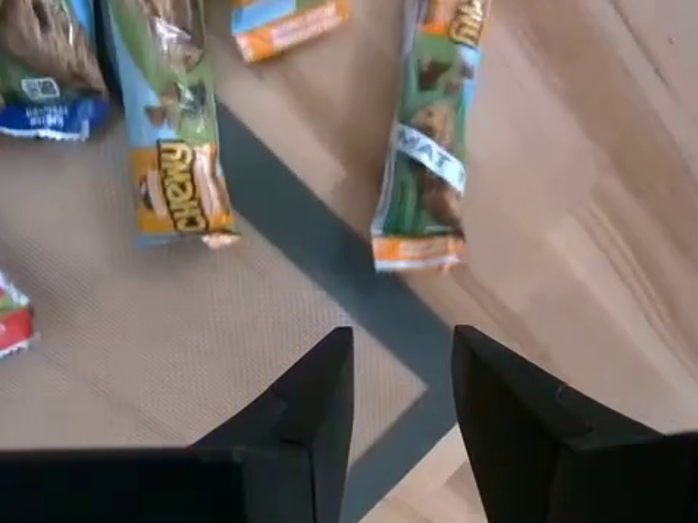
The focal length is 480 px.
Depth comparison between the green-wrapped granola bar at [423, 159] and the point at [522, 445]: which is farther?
The green-wrapped granola bar at [423, 159]

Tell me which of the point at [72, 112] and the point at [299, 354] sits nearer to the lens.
The point at [72, 112]

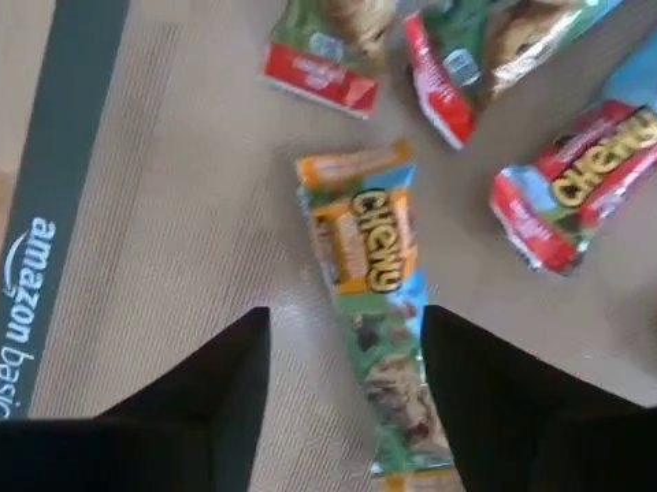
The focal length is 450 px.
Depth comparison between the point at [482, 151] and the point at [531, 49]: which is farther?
The point at [482, 151]

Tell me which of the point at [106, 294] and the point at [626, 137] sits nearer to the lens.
The point at [626, 137]

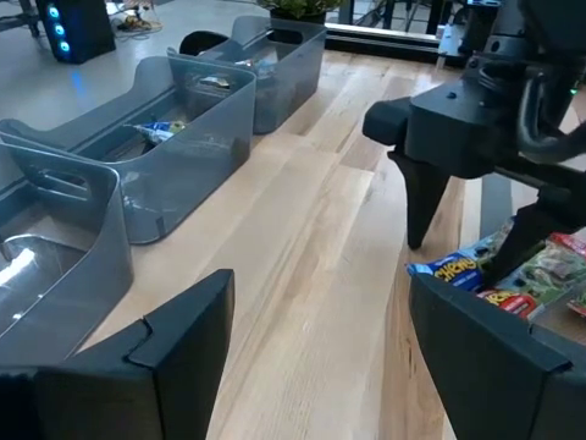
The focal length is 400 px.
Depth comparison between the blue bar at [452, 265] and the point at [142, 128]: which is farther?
The point at [142, 128]

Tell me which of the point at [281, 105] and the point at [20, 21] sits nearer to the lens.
The point at [281, 105]

